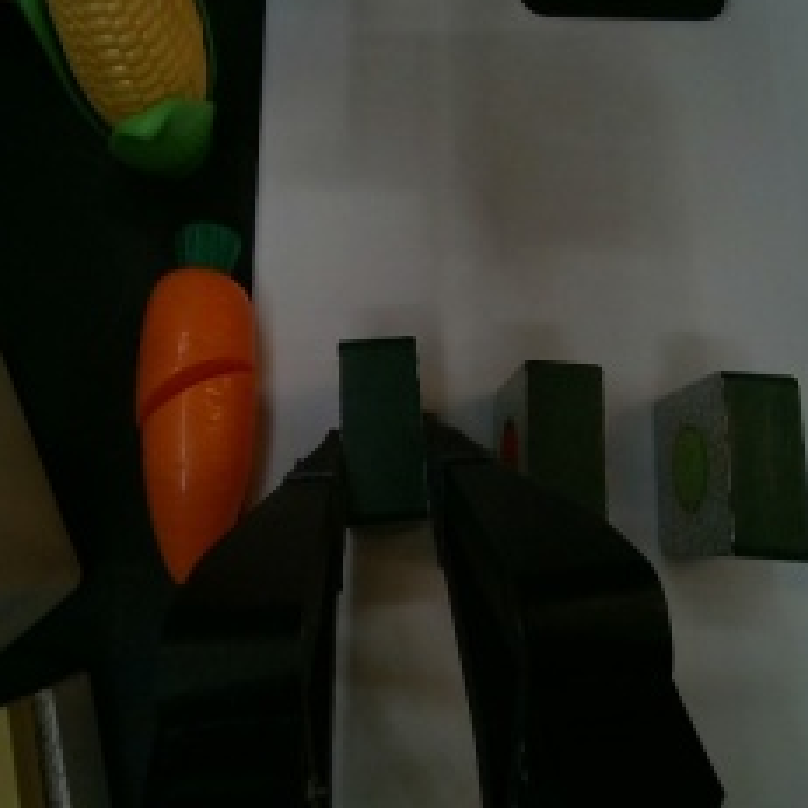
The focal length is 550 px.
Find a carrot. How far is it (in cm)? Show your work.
Location: (197, 337)
Endpoints: (138, 404), (253, 404)
Size in pixels = 253 - 138 = 115 px
Physical size ~ 3.5 cm
Depth = focal length * physical size / size in pixels = 550 * 3.5 / 115 = 16.7 cm
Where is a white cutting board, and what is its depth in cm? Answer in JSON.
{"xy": [466, 173], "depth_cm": 20.7}
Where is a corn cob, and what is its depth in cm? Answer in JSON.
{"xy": [127, 19], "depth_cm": 16.3}
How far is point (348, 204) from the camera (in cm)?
20.6
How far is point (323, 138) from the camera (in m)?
0.210
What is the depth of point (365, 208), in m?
0.205
